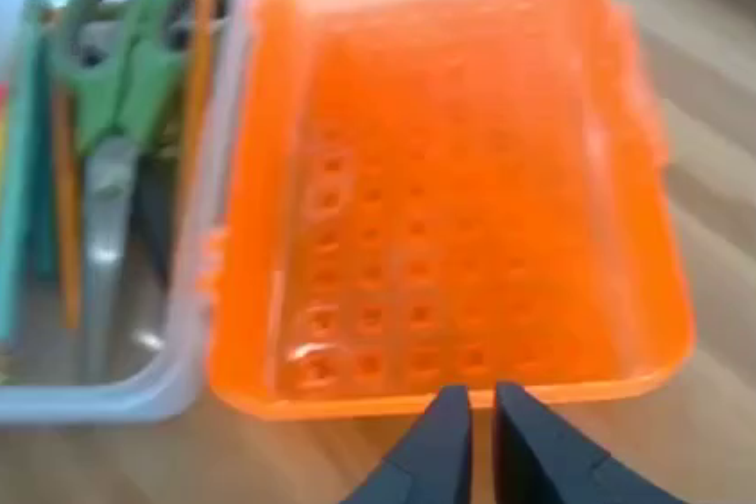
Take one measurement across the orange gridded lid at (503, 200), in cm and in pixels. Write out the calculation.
Actual size ≈ 14.2 cm
Opposite edges: (230, 200), (663, 200)
Size in the image = 663 − 230 = 433 px
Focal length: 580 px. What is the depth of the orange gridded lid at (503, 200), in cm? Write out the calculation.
Depth = focal length × actual size ÷ size in the image = 580 × 14.2 ÷ 433 = 19.0 cm
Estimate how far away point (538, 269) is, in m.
0.203
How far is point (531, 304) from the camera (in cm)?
19.7
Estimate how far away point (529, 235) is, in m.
0.211
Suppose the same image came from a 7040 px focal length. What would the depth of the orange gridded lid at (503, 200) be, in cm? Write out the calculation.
Depth = focal length × actual size ÷ size in the image = 7040 × 14.2 ÷ 433 = 230.9 cm
